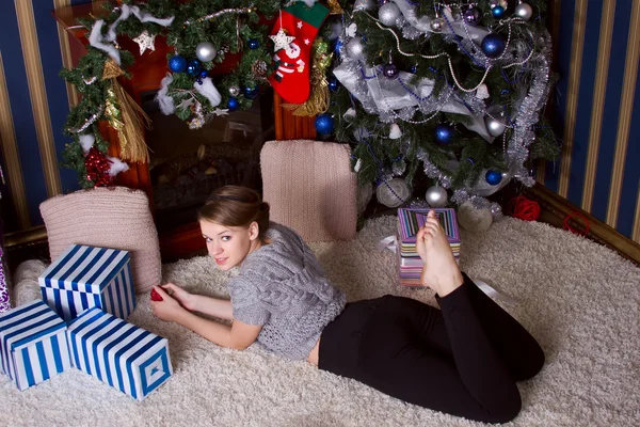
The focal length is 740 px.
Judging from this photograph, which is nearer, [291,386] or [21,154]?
[291,386]

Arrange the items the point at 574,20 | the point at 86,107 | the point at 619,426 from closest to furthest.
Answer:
the point at 619,426 → the point at 86,107 → the point at 574,20

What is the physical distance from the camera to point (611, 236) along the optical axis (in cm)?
315

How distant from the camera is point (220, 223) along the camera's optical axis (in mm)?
2246

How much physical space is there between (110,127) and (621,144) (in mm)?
2028

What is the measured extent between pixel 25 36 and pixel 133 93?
501mm

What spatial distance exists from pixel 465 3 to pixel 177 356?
1.68 m

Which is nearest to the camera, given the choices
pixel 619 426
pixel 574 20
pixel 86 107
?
pixel 619 426

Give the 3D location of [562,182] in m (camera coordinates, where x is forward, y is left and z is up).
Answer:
(3.43, -1.12, 0.15)

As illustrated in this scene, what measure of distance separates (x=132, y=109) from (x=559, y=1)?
1.89 m

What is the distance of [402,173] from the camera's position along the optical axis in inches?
130

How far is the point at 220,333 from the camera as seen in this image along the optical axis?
251 centimetres

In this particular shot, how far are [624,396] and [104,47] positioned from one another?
6.71ft

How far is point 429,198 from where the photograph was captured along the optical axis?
3.26 metres

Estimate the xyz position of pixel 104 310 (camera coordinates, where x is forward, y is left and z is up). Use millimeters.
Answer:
(2609, 758, -339)

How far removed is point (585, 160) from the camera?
3.26 m

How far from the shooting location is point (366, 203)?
3.39 meters

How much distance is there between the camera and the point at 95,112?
8.76ft

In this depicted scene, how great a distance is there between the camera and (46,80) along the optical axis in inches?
116

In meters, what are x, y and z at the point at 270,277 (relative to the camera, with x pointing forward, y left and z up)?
(2.25, 0.15, -0.19)

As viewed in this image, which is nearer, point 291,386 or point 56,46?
point 291,386

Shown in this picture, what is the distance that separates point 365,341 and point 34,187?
1628 mm
